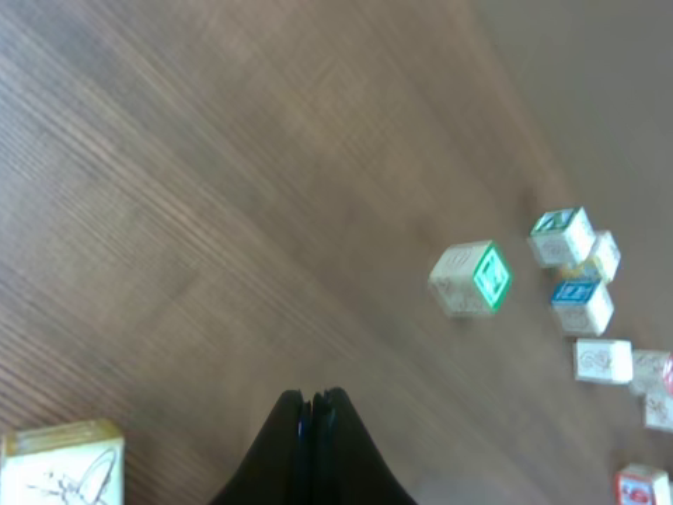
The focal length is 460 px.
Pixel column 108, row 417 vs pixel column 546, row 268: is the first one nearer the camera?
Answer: yes
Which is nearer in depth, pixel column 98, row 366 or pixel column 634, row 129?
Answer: pixel column 98, row 366
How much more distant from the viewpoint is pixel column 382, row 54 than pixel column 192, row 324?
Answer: 3.6 inches
